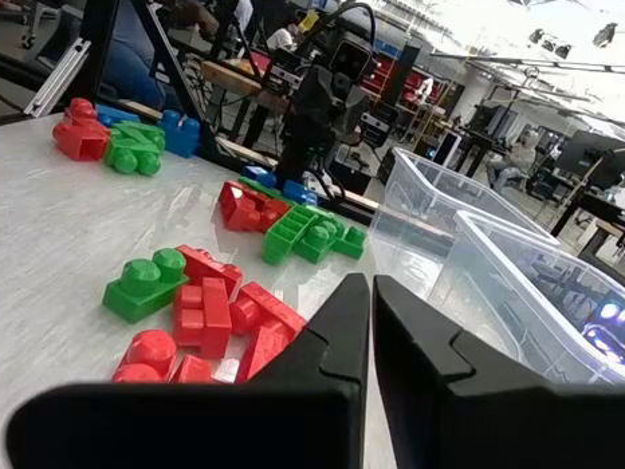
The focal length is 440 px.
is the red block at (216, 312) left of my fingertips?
Yes.
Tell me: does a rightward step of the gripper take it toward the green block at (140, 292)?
No.
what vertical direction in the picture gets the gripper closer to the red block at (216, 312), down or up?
Down.
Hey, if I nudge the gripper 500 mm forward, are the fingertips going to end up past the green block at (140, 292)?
Yes.
